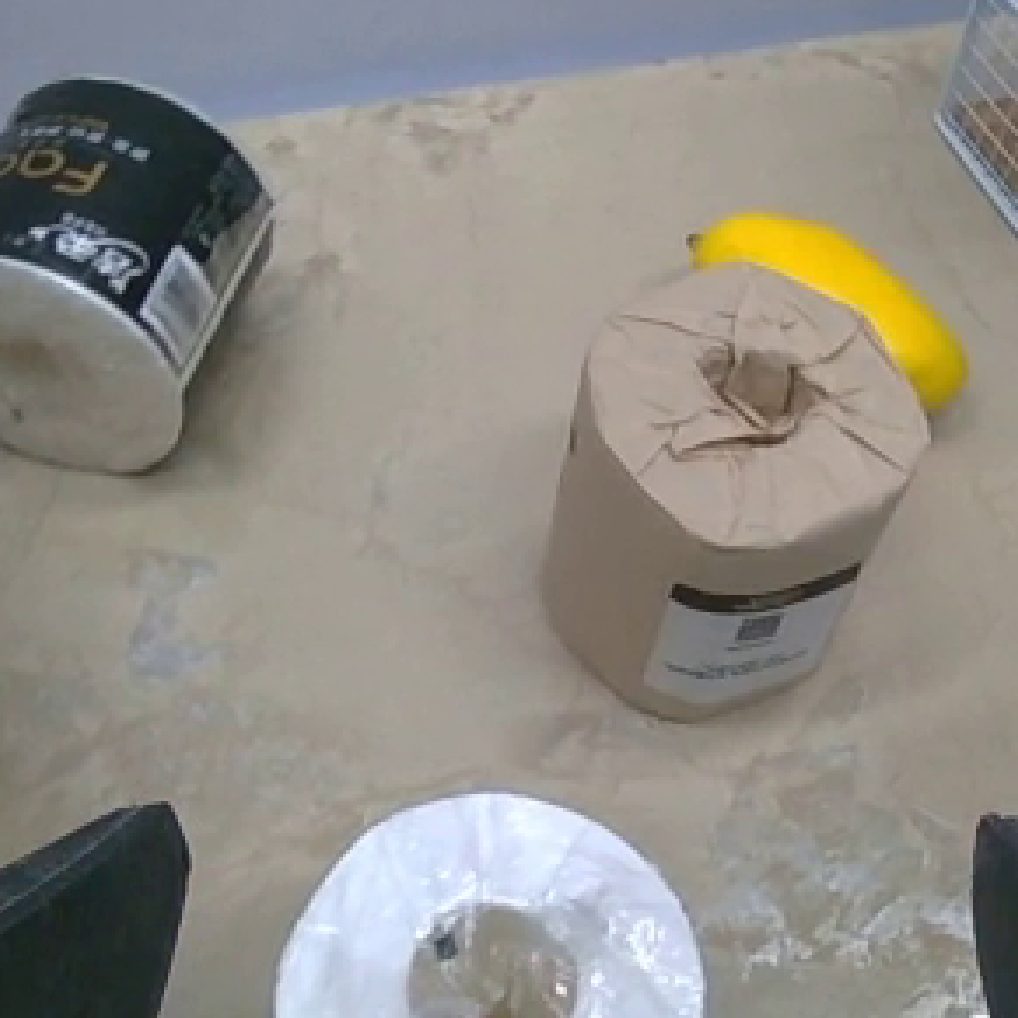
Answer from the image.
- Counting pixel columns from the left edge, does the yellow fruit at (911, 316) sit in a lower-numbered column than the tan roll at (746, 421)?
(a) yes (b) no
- b
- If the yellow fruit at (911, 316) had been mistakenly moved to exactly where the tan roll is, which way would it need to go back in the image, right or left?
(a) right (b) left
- a
